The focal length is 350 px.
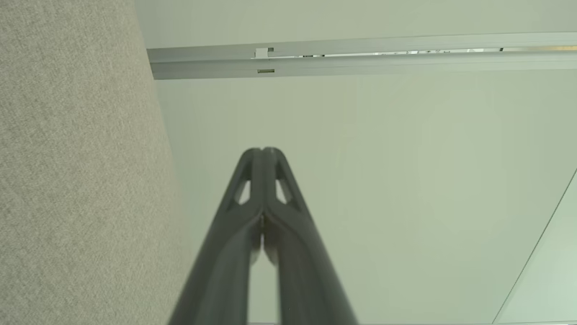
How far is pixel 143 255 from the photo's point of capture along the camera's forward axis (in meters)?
0.345

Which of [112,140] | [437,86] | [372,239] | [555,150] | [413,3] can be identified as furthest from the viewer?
[372,239]

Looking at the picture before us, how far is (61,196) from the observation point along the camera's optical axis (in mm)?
214

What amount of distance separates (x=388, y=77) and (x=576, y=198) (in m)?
0.633

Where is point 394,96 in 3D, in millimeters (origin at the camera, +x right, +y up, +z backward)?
(221, 140, -748)

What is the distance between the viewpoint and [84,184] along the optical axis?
0.240 metres

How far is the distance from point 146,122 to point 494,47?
0.661 m

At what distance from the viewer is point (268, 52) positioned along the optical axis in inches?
26.66

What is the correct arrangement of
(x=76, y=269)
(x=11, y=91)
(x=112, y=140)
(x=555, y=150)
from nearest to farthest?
(x=11, y=91) → (x=76, y=269) → (x=112, y=140) → (x=555, y=150)

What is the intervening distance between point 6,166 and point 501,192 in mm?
1011

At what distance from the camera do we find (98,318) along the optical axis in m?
0.260

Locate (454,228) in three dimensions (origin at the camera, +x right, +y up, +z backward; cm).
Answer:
(44.2, -17.4, -99.6)

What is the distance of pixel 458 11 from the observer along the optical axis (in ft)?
2.100

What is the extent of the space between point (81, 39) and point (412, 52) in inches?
24.31

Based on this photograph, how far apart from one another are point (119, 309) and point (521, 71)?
80.4cm

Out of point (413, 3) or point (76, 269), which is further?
point (413, 3)

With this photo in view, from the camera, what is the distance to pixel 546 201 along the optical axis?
0.947m

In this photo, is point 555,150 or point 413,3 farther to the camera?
point 555,150

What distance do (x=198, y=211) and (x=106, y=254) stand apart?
692 millimetres

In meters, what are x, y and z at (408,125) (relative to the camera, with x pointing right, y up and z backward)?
(0.263, 0.084, -0.791)

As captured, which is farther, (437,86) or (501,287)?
(501,287)

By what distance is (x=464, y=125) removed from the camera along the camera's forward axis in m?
0.796

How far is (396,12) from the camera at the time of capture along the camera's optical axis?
63.5 cm
